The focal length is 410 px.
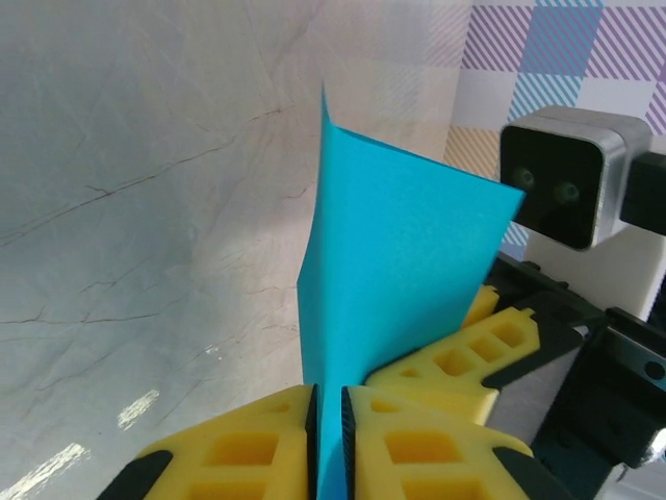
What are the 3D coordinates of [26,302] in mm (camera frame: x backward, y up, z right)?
(-107, -14, -79)

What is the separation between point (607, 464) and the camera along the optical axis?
14.2 centimetres

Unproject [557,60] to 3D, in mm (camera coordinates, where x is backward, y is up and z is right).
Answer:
(-573, 270, 326)

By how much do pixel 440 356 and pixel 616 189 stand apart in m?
0.08

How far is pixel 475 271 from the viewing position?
13.0cm

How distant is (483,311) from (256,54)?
0.14 meters

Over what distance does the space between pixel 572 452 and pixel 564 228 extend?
0.08 m

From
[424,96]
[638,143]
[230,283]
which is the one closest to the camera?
[638,143]

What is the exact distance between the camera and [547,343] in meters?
0.13

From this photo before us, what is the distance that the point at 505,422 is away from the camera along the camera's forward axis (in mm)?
128

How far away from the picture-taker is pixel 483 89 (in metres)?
0.62

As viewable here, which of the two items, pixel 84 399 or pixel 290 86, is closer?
pixel 84 399

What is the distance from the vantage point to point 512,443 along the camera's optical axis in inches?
2.48

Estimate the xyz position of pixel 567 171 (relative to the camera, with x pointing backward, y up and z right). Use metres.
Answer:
(-0.135, 0.027, 0.080)

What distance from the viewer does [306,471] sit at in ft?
0.21

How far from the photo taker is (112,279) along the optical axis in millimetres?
130

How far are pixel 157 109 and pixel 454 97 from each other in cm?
54.1

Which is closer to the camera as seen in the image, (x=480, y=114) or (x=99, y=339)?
(x=99, y=339)

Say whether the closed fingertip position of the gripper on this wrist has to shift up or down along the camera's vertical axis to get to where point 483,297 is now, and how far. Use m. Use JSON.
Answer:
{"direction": "up", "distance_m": 0.018}

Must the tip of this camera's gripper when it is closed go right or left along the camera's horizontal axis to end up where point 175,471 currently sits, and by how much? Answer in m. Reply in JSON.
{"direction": "left", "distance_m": 0.022}

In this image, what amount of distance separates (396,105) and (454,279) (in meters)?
0.27

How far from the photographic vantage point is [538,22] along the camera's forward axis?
570 millimetres

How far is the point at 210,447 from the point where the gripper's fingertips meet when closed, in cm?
3.5

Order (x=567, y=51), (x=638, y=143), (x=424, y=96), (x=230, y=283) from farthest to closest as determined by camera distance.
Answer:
(x=567, y=51)
(x=424, y=96)
(x=230, y=283)
(x=638, y=143)

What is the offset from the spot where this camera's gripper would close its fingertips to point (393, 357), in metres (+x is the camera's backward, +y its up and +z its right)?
(-0.038, 0.001, 0.021)

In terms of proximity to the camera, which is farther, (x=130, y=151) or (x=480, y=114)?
(x=480, y=114)

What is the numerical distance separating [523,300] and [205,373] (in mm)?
140
